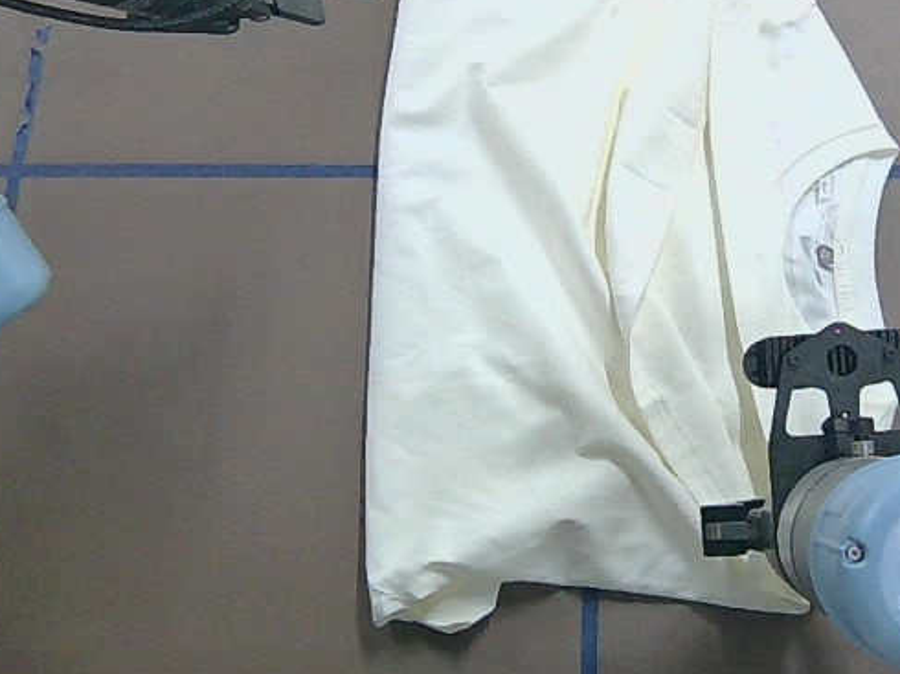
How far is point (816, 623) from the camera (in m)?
0.792
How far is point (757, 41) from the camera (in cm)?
92.0
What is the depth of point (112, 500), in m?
0.815
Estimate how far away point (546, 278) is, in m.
0.853
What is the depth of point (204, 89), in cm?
92.5
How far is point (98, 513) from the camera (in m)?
0.811
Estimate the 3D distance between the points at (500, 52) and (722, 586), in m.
0.395
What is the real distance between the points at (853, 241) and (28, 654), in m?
0.588
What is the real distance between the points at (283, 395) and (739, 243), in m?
0.317
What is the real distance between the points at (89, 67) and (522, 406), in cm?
41.5
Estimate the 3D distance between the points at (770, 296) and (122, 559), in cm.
44.3
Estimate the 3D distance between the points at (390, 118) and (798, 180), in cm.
28.7
